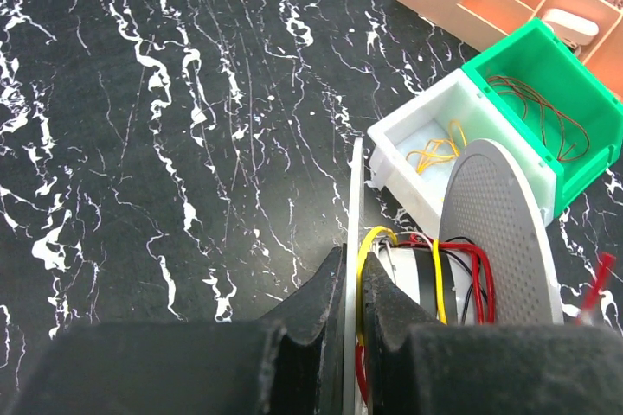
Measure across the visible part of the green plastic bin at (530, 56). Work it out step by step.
Real size ≈ 18.1 cm
Opposite edges: (507, 36), (598, 175)
Size in pixels = √((598 − 507)² + (175 − 36)²) = 166 px
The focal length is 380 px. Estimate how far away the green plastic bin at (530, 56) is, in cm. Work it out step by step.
Distance = focal length × real size / size in pixels = 380 × 18.1 / 166 = 41.4 cm
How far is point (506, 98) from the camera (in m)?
0.457
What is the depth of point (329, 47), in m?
0.446
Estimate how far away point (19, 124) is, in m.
0.369
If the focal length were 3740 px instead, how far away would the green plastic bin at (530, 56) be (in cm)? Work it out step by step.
Distance = focal length × real size / size in pixels = 3740 × 18.1 / 166 = 407.8 cm
